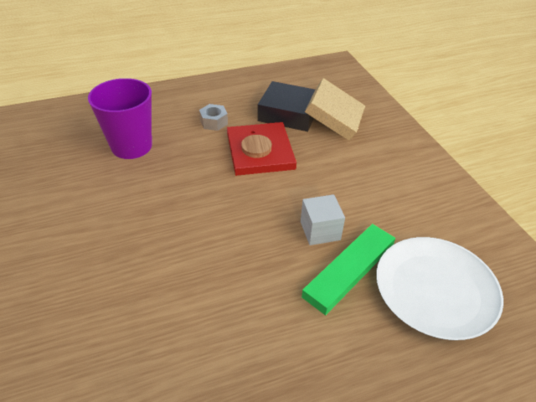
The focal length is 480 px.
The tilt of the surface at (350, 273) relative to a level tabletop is 0 deg.
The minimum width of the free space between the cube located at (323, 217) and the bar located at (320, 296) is 1.8 centimetres.
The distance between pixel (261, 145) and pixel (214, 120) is 9.3 centimetres.
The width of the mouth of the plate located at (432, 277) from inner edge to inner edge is 12.9 centimetres.
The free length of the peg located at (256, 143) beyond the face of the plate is 0.8 centimetres.
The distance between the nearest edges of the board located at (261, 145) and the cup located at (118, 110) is 10.9 centimetres.
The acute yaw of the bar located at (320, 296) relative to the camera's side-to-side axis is 47 deg.
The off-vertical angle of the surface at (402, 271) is 90 deg.
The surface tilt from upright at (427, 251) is 68 deg.
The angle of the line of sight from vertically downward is 45 deg.
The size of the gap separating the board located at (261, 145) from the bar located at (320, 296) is 14.3 centimetres.
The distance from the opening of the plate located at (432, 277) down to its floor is 1.1 centimetres.
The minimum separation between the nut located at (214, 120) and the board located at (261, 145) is 1.6 centimetres.
